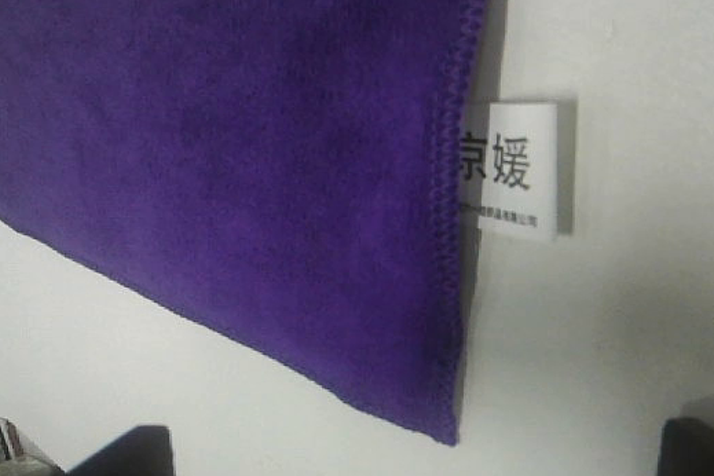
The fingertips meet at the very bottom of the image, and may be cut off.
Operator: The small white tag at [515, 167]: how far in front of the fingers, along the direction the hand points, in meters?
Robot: approximately 0.020 m
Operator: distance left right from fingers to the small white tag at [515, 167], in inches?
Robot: 0.7 in right
